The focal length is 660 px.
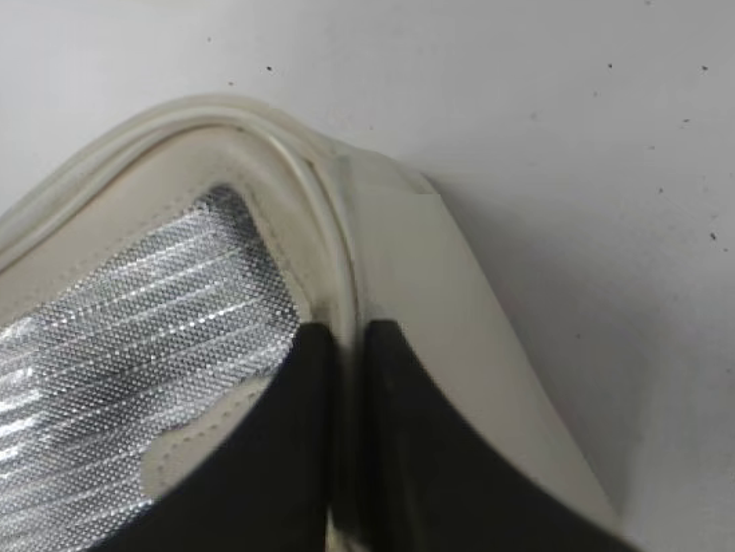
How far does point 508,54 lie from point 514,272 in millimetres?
80

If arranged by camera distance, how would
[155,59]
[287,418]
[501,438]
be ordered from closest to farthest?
1. [287,418]
2. [501,438]
3. [155,59]

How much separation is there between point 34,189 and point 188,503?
0.931 ft

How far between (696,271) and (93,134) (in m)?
0.255

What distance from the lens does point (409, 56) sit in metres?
0.250

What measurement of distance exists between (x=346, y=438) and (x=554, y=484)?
142 millimetres

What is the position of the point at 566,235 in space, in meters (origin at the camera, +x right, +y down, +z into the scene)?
(0.071, -0.015, 0.236)

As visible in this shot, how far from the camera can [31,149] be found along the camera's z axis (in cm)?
30.8

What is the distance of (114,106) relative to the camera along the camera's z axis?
29.3 cm

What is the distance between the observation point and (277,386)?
93mm

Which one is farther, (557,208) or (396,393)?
(557,208)

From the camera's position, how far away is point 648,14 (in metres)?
0.224

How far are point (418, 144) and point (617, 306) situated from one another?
0.305ft

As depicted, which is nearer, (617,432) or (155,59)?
(617,432)

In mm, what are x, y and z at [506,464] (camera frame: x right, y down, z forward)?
(16, 21, 76)

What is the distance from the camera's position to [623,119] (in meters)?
0.229

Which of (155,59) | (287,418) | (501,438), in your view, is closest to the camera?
(287,418)

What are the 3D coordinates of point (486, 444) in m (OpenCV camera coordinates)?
(0.014, 0.020, 0.081)

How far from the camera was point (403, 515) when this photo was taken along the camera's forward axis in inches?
2.61

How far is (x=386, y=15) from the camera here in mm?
252

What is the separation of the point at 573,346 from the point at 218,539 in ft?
0.645

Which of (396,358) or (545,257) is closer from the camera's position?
(396,358)

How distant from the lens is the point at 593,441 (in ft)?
0.778
